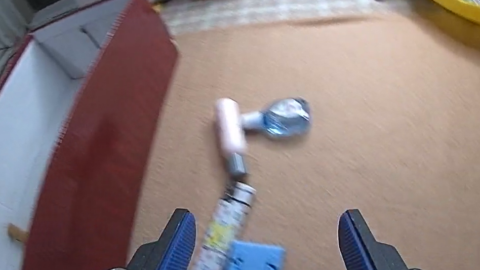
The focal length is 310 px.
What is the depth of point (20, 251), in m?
0.257
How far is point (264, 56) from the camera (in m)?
0.321
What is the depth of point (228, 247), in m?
0.215
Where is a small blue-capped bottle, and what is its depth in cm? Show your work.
Position in the image: (288, 118)
Edge pixels: (243, 126), (310, 113)
Apparent size = √((310 − 243)² + (126 − 113)²) = 68 px
Physical size ≈ 5.8 cm
Distance from the camera = focal length × physical size ÷ apparent size = 310 × 5.8 ÷ 68 = 26.4 cm
